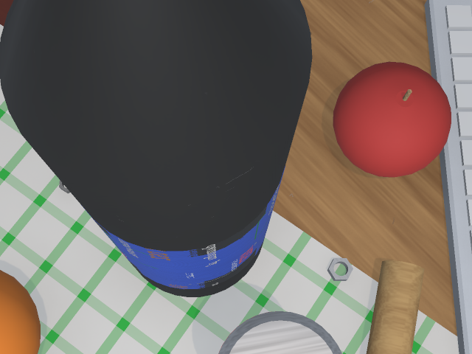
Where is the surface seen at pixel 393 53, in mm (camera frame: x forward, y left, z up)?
(447, -106, 83)

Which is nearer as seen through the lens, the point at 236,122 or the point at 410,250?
the point at 236,122

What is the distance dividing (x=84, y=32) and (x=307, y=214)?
29.0 centimetres

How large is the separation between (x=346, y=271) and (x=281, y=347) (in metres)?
0.151

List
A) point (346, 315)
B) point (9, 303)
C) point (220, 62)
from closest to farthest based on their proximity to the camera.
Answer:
1. point (220, 62)
2. point (9, 303)
3. point (346, 315)

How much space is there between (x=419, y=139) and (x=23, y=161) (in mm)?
242

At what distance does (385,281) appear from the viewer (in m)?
0.381

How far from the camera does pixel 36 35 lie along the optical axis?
0.500 feet

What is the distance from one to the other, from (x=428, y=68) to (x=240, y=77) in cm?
31.8

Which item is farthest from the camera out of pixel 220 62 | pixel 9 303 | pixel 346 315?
pixel 346 315

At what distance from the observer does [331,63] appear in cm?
44.5

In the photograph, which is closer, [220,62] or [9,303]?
[220,62]

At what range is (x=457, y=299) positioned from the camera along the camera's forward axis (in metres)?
0.392

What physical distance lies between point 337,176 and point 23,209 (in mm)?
198

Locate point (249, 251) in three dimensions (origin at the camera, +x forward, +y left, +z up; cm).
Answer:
(32.2, -0.7, -3.6)

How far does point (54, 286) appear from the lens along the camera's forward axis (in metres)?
0.397

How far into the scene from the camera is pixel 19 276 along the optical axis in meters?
0.399

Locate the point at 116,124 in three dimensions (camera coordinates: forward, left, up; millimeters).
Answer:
(156, 28, 12)

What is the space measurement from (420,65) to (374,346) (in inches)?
7.55

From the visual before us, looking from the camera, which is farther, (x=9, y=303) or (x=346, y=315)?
(x=346, y=315)

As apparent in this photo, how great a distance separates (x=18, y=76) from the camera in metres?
0.168

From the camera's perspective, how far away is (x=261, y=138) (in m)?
0.173

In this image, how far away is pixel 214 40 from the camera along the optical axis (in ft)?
0.480
